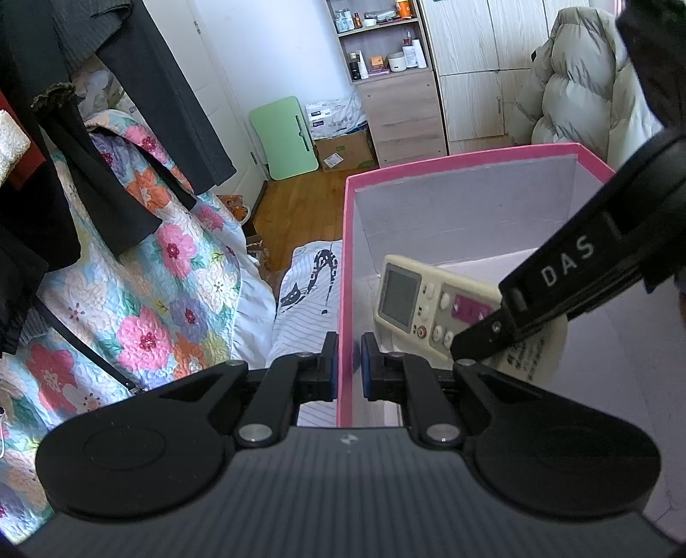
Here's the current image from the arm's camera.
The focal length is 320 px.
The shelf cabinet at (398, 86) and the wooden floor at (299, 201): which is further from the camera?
wooden floor

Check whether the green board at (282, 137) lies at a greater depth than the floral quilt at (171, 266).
yes

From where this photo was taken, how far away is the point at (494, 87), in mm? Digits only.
1508

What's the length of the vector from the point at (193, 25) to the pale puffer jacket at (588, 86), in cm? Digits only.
215.5

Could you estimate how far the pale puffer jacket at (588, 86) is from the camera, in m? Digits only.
0.592

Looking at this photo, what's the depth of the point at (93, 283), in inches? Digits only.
19.5

